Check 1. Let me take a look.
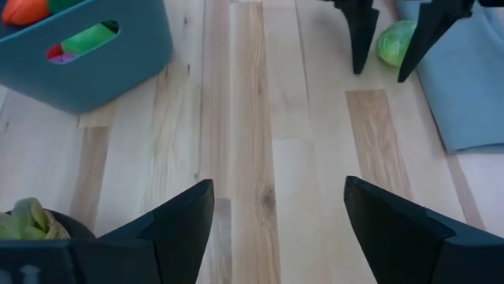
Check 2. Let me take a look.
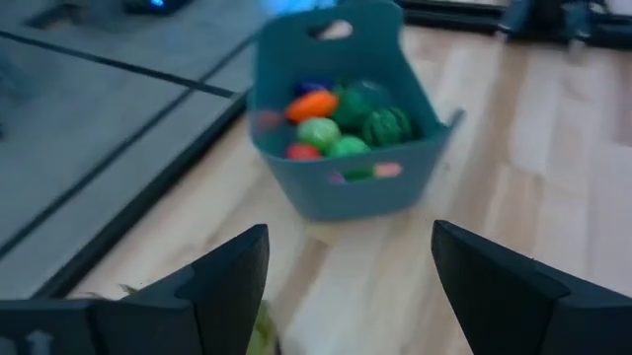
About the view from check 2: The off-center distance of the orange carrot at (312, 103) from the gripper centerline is 2 cm to the left.
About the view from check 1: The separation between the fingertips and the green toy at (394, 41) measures 25 cm.
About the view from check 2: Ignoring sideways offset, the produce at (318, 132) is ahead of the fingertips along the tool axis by 28 cm.
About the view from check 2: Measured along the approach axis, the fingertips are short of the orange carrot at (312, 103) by 35 cm.
